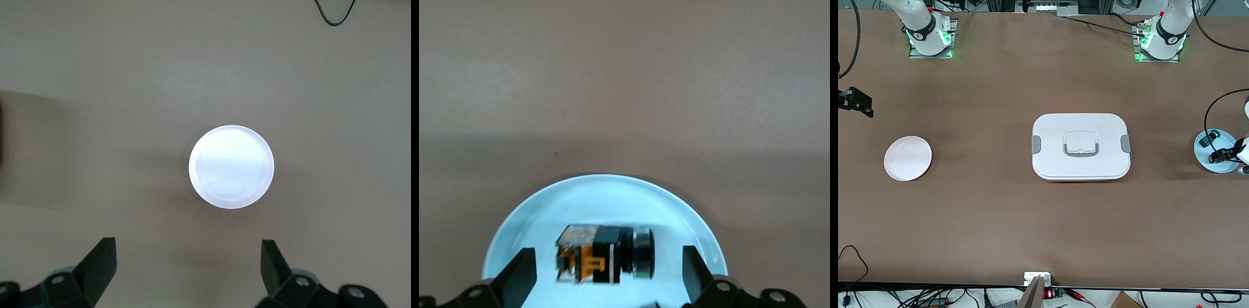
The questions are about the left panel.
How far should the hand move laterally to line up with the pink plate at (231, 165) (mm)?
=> Right: 68 mm.
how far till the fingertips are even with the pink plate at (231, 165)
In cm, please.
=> Approx. 38.3 cm.
